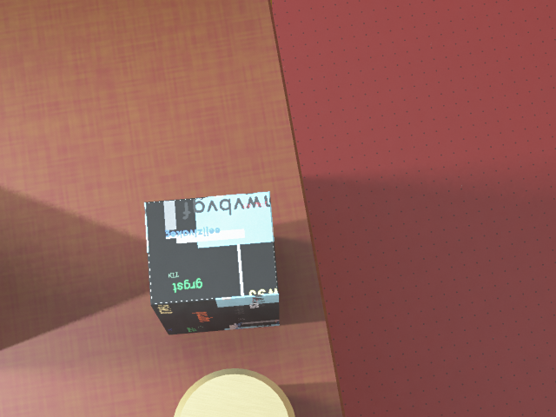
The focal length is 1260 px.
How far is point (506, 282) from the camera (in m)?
1.670
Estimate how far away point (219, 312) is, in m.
0.796
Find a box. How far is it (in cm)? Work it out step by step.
Pixel: (212, 262)
Opposite edges: (148, 269), (274, 258)
Size in the image = sqrt((274 - 148)^2 + (269 - 258)^2) = 126 px
True size ≈ 7.6 cm
Distance = focal length * true size / size in the image = 1260 * 7.6 / 126 = 76.0 cm
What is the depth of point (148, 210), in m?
0.765
